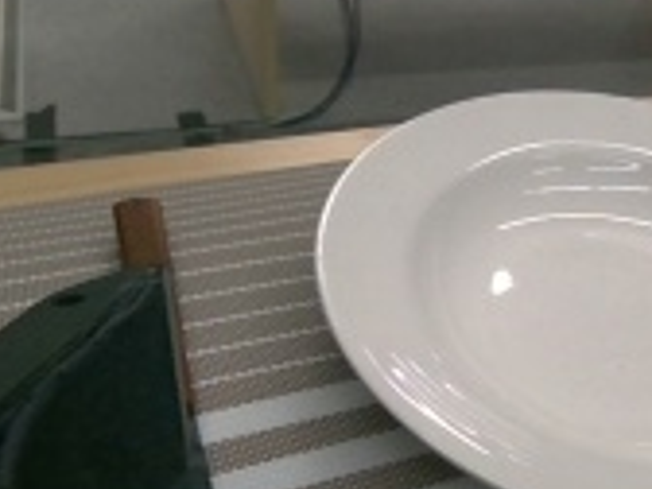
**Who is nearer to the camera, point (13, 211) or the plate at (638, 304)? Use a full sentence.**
Measured from the camera, the closer of point (13, 211) and the plate at (638, 304) is the plate at (638, 304).

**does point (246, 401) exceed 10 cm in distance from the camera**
yes

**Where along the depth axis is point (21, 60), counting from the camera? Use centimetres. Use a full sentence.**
Point (21, 60) sits 173.7 cm from the camera.

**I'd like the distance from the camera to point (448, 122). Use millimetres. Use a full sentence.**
Point (448, 122) has a depth from the camera of 332 mm.

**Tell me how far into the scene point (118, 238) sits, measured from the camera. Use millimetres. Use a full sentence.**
Relative to the camera, point (118, 238) sits at a depth of 314 mm.

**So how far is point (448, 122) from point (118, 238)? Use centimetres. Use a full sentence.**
Taking depth into account, point (448, 122) and point (118, 238) are 12.9 cm apart.

